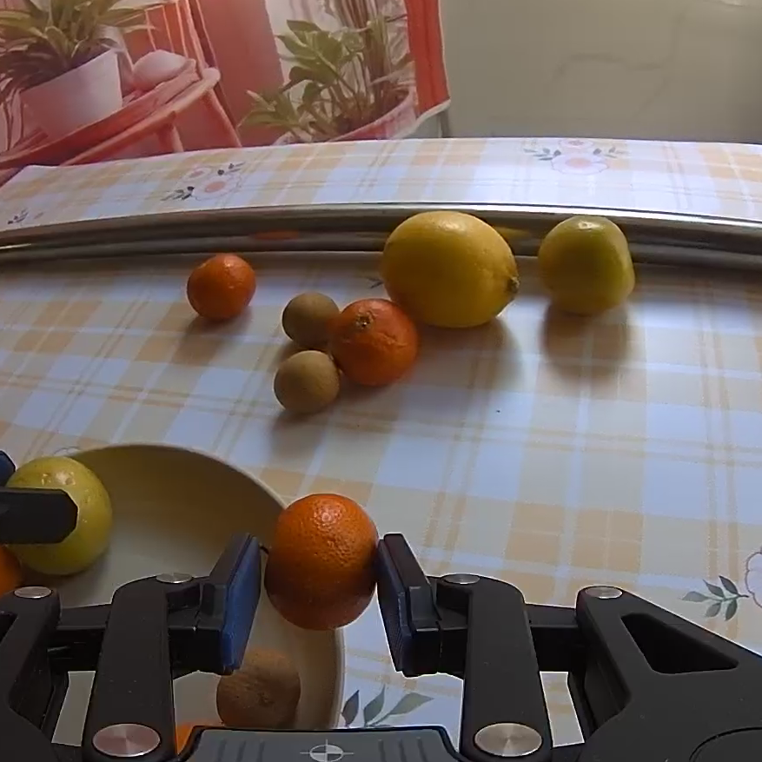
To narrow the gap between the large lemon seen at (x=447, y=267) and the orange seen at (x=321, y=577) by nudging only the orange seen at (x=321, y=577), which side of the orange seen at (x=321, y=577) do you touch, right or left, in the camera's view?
left
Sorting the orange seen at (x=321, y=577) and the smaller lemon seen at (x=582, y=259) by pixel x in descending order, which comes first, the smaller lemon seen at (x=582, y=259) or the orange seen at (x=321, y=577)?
the smaller lemon
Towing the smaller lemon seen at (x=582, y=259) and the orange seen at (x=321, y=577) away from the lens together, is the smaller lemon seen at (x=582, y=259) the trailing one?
no
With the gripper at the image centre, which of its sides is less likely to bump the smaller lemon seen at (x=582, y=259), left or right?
left
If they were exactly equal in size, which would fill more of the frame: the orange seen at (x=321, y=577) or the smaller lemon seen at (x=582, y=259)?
the orange
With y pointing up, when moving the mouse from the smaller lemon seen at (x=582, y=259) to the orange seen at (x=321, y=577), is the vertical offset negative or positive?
negative
